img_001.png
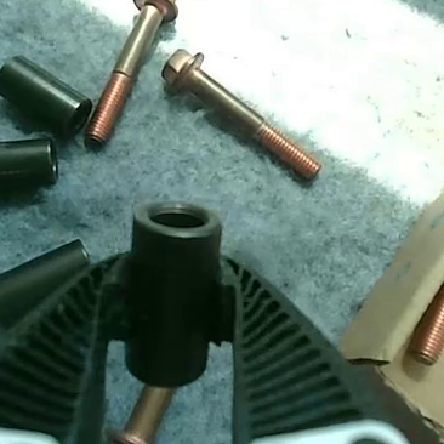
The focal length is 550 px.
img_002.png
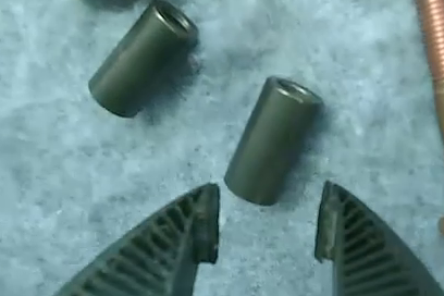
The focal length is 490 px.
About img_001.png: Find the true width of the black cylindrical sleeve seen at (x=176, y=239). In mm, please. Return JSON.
{"value_mm": 20}

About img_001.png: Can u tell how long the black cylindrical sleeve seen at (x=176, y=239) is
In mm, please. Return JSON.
{"value_mm": 41}

